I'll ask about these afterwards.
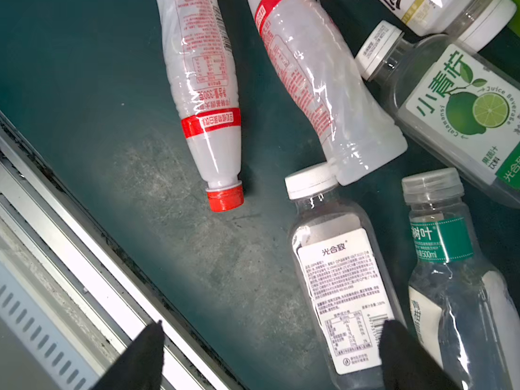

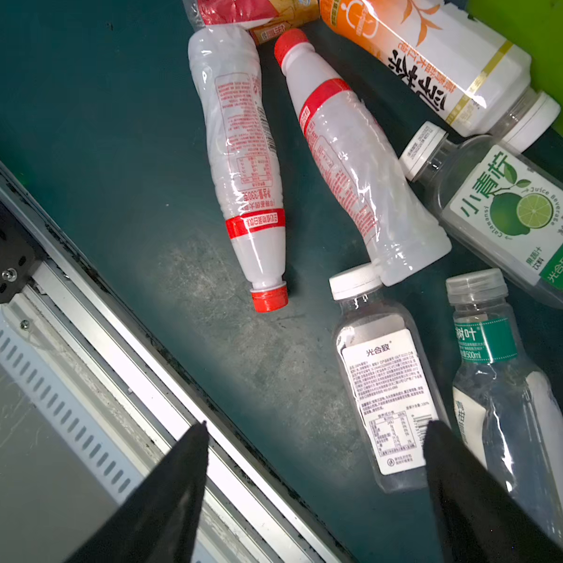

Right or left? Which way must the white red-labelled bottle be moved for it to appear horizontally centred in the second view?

left

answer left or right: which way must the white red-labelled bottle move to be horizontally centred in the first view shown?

left

